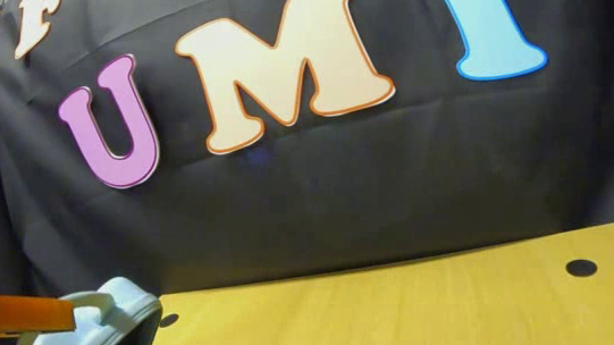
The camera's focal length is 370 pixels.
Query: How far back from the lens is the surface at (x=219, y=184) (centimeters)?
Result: About 73.7 centimeters.
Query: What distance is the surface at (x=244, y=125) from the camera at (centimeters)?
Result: It's 70.7 centimeters away.
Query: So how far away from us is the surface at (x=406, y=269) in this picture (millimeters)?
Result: Depth: 658 millimeters.
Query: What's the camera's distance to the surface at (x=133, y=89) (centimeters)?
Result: Its depth is about 71.8 centimeters.
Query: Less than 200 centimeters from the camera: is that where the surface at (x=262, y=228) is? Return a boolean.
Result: True
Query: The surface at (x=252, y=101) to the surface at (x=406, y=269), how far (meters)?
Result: The distance is about 0.479 meters.
